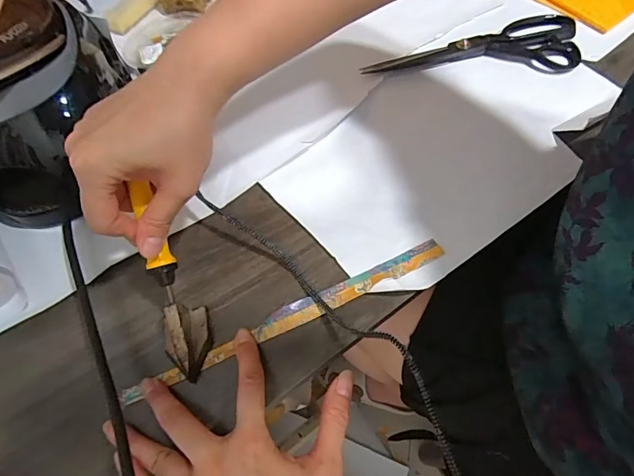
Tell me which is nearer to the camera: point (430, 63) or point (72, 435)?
point (72, 435)

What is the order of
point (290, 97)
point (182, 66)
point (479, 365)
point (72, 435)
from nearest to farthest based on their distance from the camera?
point (182, 66) < point (72, 435) < point (479, 365) < point (290, 97)

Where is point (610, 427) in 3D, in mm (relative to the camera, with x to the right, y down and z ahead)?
(156, 101, 205)

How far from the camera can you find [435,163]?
38.9 centimetres

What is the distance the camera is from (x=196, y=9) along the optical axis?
51.2cm

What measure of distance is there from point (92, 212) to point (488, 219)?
0.997 feet

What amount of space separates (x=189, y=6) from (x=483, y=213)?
1.381ft

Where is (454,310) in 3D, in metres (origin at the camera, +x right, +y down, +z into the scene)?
(0.139, 0.072, 0.401)

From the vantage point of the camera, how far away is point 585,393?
0.232 meters

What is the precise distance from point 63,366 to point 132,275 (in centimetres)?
8.3

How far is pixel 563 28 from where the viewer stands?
43.3 centimetres

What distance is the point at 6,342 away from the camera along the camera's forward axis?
0.360 metres

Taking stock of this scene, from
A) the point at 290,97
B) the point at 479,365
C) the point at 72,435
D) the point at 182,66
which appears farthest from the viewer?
the point at 290,97

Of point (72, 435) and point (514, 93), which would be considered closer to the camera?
point (72, 435)

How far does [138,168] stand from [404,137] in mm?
244

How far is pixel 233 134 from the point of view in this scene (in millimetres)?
427

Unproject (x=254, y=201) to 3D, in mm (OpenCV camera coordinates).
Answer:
(-56, -34, 392)

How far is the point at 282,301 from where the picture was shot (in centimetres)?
34.5

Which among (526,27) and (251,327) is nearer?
(251,327)

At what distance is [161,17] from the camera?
53.3 centimetres

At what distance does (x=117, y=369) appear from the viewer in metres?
0.335

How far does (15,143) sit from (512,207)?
0.442 metres

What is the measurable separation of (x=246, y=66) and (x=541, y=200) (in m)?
0.271
